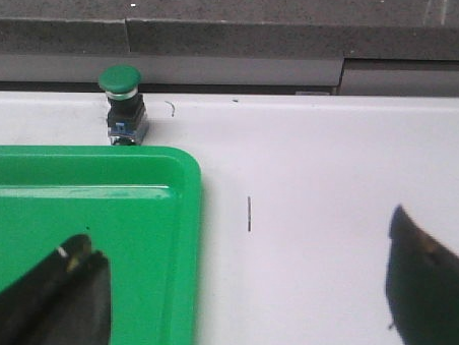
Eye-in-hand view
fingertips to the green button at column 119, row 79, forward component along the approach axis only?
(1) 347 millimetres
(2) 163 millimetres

1

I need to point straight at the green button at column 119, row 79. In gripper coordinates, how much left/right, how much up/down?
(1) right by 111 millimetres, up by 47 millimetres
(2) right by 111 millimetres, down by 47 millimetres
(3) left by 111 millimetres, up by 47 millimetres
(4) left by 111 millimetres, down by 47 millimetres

4

